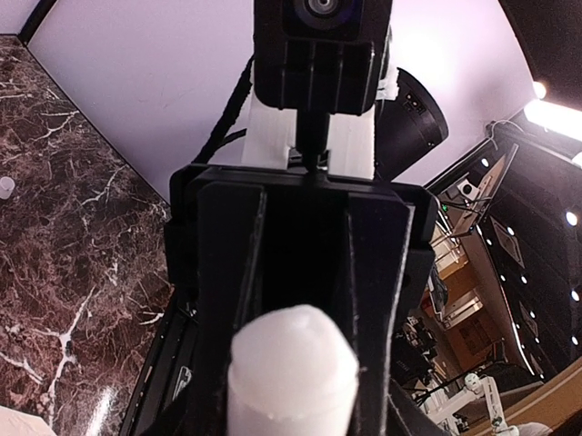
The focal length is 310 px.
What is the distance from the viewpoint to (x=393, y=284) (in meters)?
0.068

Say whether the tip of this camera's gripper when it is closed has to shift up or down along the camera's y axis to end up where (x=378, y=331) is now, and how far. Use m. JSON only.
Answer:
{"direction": "up", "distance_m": 0.031}

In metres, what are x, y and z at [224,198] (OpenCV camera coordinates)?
(-0.016, -0.006, 0.086)

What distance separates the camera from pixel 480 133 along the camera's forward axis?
0.657 metres

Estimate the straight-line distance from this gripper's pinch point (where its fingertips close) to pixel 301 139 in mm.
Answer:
82

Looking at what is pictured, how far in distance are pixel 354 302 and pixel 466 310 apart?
19.637 feet

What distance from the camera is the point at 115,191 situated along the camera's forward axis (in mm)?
545

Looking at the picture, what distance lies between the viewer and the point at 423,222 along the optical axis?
10.8 cm

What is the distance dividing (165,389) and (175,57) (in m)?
0.641

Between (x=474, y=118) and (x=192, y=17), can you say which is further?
(x=474, y=118)

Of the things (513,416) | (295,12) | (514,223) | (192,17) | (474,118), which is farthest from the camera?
(514,223)

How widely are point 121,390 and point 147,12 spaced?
2.382 ft

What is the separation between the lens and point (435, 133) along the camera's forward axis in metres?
0.163

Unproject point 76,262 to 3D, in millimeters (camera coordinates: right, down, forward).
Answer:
(-300, 62, 383)

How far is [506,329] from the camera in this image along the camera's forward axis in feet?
14.000

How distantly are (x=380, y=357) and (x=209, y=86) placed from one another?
2.224 feet

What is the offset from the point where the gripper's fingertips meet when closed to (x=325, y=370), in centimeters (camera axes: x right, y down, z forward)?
(0.3, -3.3, -5.2)

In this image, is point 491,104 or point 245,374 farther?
point 491,104

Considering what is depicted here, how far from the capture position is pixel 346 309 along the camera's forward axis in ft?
0.209

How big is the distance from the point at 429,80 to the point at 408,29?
125 millimetres

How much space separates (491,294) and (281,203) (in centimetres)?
617.0

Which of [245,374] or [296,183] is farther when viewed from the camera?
[296,183]

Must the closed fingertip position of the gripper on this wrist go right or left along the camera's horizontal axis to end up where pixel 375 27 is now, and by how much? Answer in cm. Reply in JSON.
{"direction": "right", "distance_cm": 2.2}

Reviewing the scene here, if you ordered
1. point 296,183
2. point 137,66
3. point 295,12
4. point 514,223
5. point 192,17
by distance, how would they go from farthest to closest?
point 514,223 → point 137,66 → point 192,17 → point 296,183 → point 295,12

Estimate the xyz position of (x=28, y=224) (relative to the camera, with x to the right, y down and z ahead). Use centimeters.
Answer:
(-35.8, 0.8, 33.8)

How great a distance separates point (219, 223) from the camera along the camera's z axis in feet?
0.263

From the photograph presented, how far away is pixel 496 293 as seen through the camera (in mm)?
4689
